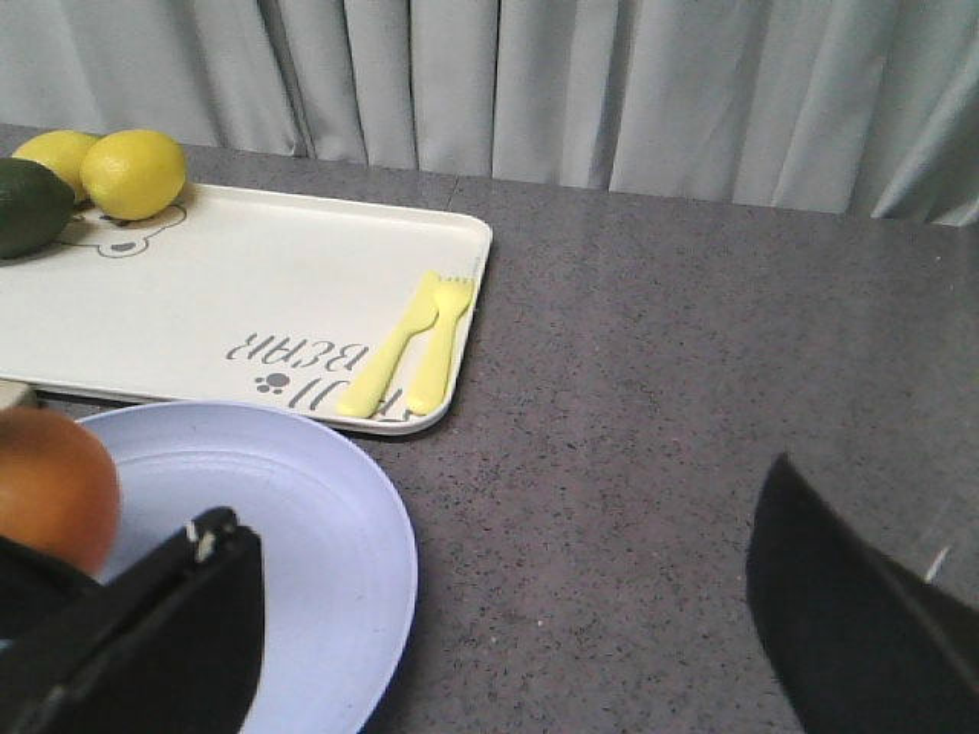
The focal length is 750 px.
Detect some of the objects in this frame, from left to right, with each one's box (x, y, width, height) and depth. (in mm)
- white tray: [0, 185, 491, 249]; 524 mm
- gray curtain: [0, 0, 979, 225]; 636 mm
- dark green avocado: [0, 158, 73, 100]; 524 mm
- yellow lemon: [12, 130, 86, 73]; 573 mm
- yellow lemon: [81, 130, 106, 90]; 564 mm
- white tray: [83, 402, 335, 332]; 347 mm
- yellow plastic fork: [337, 271, 102, 146]; 437 mm
- yellow plastic fork: [405, 278, 69, 136]; 522 mm

